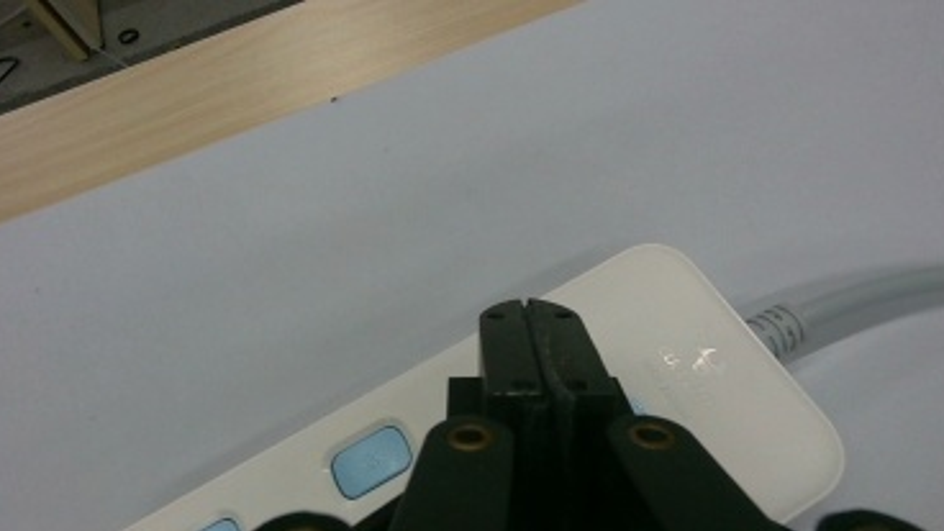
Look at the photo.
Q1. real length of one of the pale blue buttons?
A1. Probably 0.7 inches.

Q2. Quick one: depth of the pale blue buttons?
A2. Somewhere near 5.0 inches.

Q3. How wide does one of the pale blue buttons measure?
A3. It measures about 0.4 inches.

